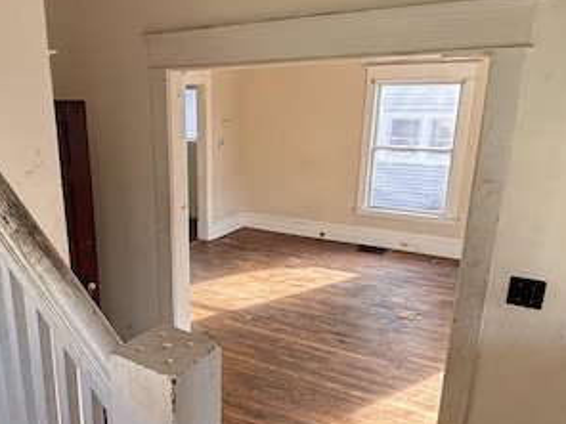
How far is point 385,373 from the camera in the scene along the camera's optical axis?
3336mm

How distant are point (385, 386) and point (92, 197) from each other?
225 cm

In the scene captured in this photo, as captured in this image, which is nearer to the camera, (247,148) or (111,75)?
(111,75)

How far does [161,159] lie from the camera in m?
2.55

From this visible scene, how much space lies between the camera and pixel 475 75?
5.28 meters

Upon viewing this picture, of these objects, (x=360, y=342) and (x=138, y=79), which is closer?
(x=138, y=79)

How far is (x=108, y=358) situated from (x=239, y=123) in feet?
19.5

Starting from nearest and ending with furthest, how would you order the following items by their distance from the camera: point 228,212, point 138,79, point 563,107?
point 563,107 < point 138,79 < point 228,212

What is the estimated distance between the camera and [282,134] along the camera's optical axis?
6.39 m

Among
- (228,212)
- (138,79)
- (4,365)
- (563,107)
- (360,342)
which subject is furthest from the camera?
(228,212)

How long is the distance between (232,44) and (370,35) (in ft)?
2.08

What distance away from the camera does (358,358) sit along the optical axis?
3513mm

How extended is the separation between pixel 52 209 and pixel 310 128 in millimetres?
4725

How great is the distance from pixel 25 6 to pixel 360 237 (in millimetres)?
5030

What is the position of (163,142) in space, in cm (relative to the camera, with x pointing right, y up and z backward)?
(-67, 37, -253)

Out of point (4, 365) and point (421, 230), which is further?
point (421, 230)

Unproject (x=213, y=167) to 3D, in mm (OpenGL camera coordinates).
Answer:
(-955, 555, -6094)

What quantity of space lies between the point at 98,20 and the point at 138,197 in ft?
3.20

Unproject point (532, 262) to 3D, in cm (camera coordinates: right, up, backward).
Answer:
(89, -20, -187)

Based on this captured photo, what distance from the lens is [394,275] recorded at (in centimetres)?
519

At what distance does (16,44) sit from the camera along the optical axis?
160 centimetres

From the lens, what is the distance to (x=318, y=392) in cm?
306

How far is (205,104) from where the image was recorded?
5758mm
